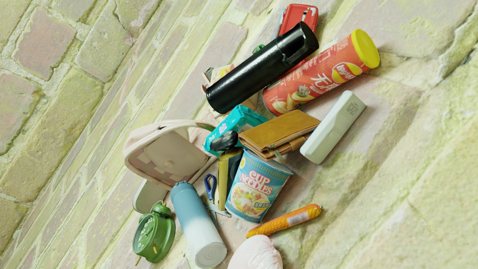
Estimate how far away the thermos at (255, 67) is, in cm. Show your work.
Opposite edges: (210, 105), (313, 32)
True size across the line of sight ~ 24.7 cm
Size in pixels = sqrt((313 - 210)**2 + (105 - 32)**2) = 126 px
Focal length ~ 340 px
Depth = focal length * true size / size in pixels = 340 * 24.7 / 126 = 66.7 cm
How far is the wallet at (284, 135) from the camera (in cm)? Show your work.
Opposite edges: (251, 150), (319, 120)
True size across the line of sight ~ 13.2 cm
Size in pixels = sqrt((319 - 251)**2 + (150 - 120)**2) = 74 px
Depth = focal length * true size / size in pixels = 340 * 13.2 / 74 = 60.6 cm
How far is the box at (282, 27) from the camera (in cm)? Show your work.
Opposite edges: (299, 4), (280, 78)
True size across the line of sight ~ 17.3 cm
Size in pixels = sqrt((299 - 280)**2 + (78 - 4)**2) = 76 px
Depth = focal length * true size / size in pixels = 340 * 17.3 / 76 = 77.4 cm
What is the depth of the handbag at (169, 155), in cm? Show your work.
Opposite edges: (123, 157), (216, 157)
True size across the line of sight ~ 22.4 cm
Size in pixels = 216 - 123 = 93 px
Depth = focal length * true size / size in pixels = 340 * 22.4 / 93 = 81.9 cm
